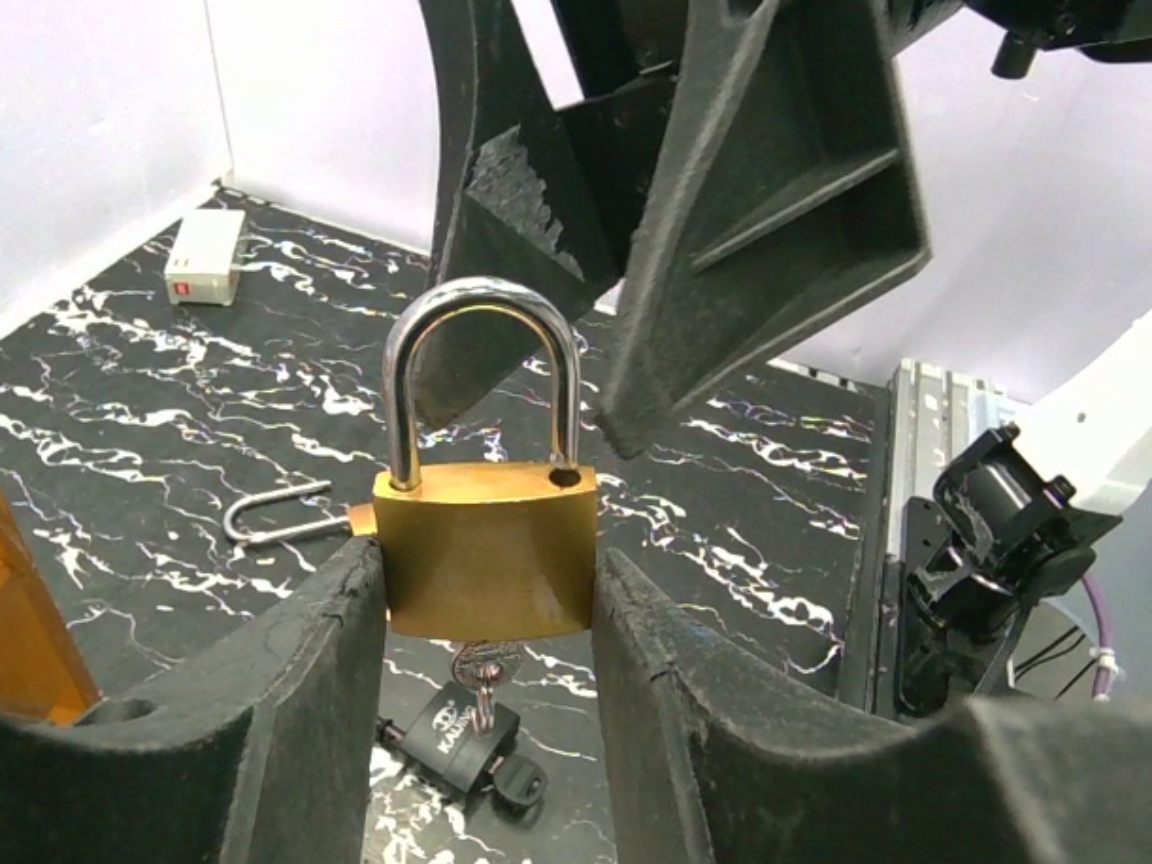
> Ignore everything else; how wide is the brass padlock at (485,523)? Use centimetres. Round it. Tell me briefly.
Measured across, the brass padlock at (485,523) comes to 3 centimetres.
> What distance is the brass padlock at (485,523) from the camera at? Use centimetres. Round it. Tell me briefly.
The depth of the brass padlock at (485,523) is 13 centimetres.
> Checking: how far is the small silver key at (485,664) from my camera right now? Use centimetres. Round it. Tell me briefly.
The small silver key at (485,664) has a depth from the camera of 16 centimetres.
